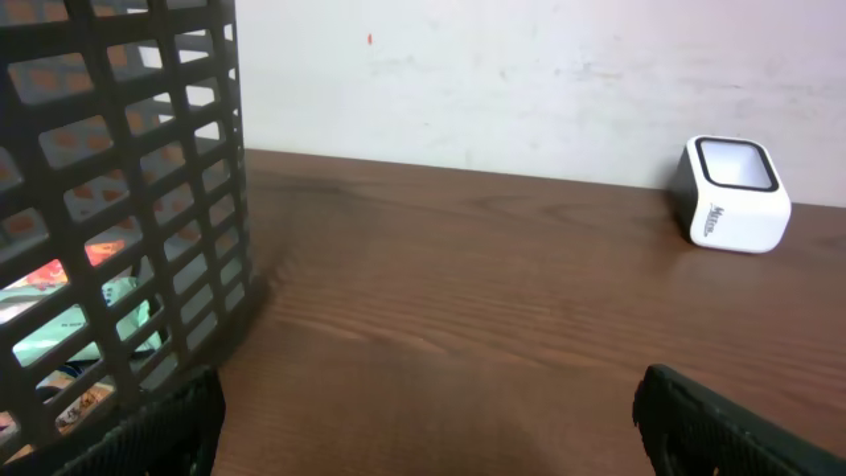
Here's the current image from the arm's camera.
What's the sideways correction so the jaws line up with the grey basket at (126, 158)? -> left: 0.124m
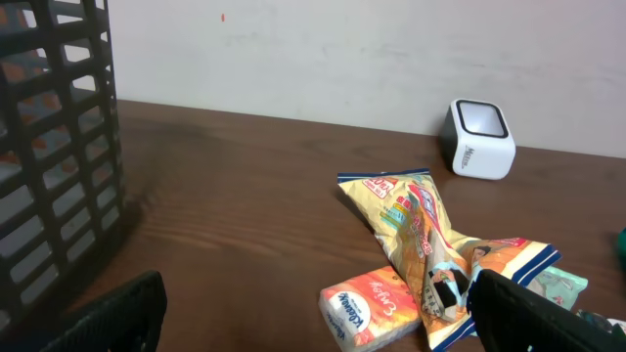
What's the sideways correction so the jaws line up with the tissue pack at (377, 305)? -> right: 0.048m
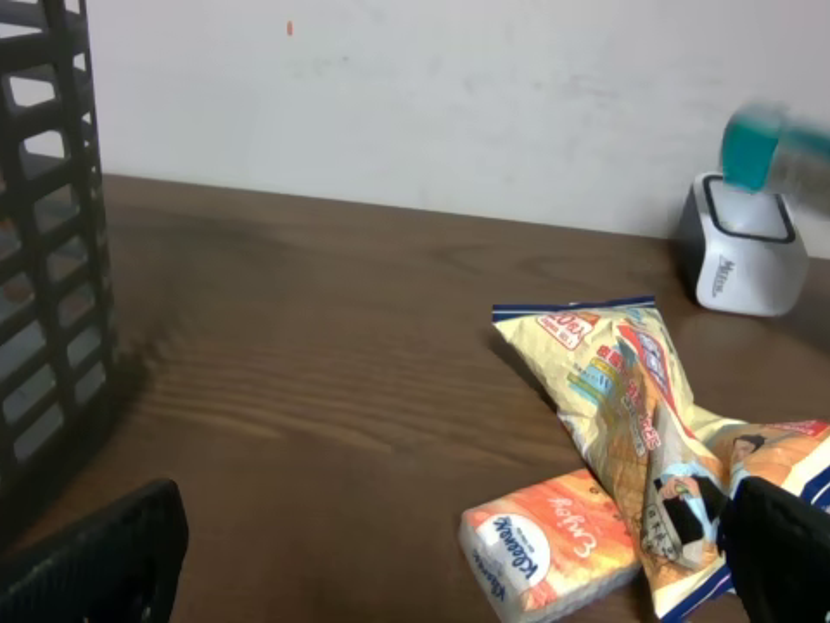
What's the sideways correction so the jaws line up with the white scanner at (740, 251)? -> right: 0.238m
